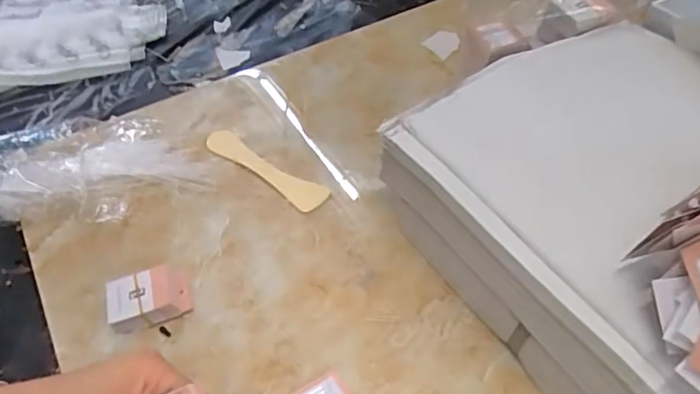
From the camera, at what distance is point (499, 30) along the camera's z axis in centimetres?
55.0

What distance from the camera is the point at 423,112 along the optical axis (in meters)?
0.479

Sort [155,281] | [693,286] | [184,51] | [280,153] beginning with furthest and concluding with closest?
[184,51] → [280,153] → [155,281] → [693,286]

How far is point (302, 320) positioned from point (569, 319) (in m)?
0.207

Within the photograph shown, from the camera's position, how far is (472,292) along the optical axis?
454 mm

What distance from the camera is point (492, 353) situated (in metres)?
0.444

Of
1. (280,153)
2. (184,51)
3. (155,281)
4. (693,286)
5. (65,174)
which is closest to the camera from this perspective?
(693,286)

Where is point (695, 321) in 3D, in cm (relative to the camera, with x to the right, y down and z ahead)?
(17.6, 6.3, 29.1)

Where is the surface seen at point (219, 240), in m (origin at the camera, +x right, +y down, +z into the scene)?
(-0.122, 0.040, 0.519)

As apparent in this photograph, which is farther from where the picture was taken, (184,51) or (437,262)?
(184,51)

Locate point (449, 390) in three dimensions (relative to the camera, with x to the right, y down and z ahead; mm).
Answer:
(74, 144, 425)

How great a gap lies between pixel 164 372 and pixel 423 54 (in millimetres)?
510

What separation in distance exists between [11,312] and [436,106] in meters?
0.409

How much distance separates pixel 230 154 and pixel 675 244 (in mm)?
415

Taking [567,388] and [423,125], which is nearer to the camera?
[567,388]

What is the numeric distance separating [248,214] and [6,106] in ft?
1.223

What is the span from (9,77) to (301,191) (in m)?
0.423

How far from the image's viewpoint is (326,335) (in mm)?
453

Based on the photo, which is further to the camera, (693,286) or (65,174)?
(65,174)

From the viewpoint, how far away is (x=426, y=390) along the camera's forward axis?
1.386 ft

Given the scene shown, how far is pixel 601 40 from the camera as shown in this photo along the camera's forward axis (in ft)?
1.712

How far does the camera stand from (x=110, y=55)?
716mm

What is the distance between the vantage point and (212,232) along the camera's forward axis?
1.719ft
